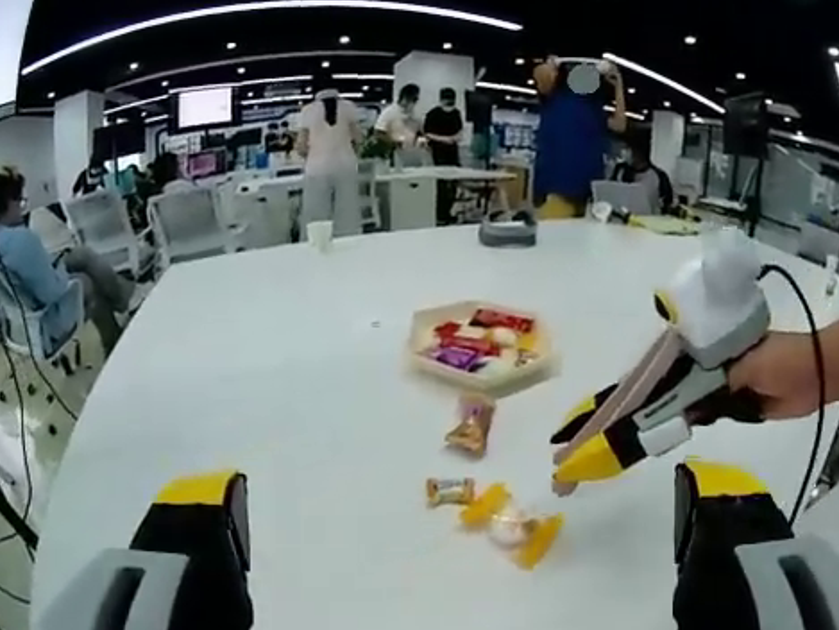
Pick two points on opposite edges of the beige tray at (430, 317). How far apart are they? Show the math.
True size ~ 20.3 cm
Opposite edges: (410, 334), (555, 358)
Apparent size = sqrt((555 - 410)**2 + (358 - 334)**2) = 147 px
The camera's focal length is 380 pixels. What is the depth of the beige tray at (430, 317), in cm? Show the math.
Distance = focal length * true size / apparent size = 380 * 20.3 / 147 = 52.5 cm
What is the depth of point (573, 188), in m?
1.631
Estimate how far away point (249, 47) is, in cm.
397.3
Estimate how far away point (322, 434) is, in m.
0.364
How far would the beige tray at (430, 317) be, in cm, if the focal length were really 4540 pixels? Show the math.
Distance = focal length * true size / apparent size = 4540 * 20.3 / 147 = 627.0 cm
